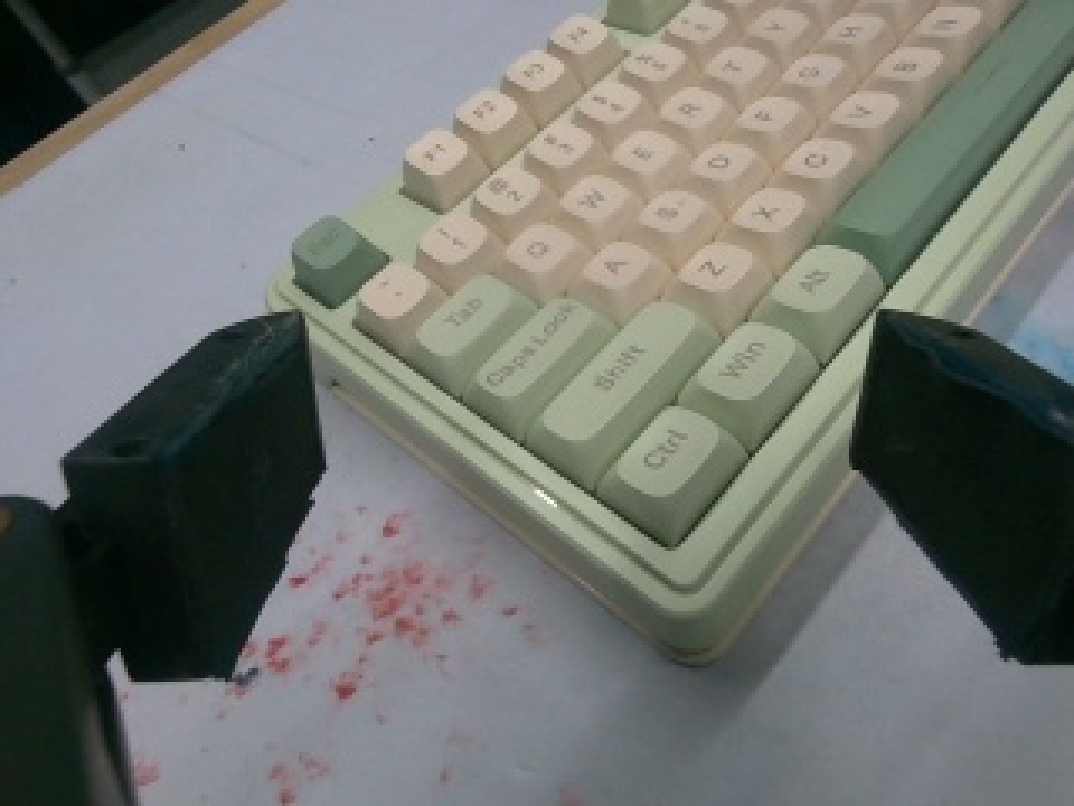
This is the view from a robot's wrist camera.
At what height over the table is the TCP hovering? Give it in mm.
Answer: 55
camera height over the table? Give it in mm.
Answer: 136
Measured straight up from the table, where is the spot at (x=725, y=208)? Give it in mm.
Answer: 27
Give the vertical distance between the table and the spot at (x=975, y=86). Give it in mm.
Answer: 28
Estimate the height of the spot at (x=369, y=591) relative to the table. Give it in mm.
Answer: 0
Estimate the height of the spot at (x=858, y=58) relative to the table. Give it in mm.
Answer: 29
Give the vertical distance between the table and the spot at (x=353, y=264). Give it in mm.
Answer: 34
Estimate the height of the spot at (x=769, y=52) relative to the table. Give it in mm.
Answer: 30
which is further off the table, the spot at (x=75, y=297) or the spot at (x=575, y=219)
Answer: spot at (x=575, y=219)
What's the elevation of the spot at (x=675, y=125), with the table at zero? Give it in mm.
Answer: 31
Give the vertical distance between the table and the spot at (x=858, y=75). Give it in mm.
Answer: 27
